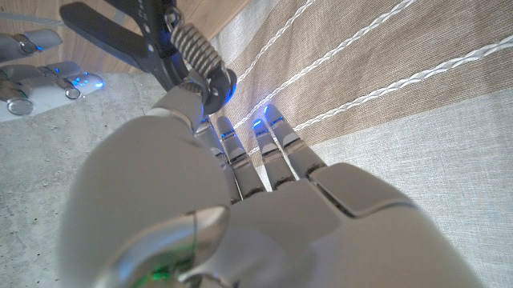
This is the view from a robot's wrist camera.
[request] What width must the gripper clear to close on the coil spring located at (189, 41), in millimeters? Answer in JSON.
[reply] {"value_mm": 15}
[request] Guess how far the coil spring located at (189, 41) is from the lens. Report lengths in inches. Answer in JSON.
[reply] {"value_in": 3.9}
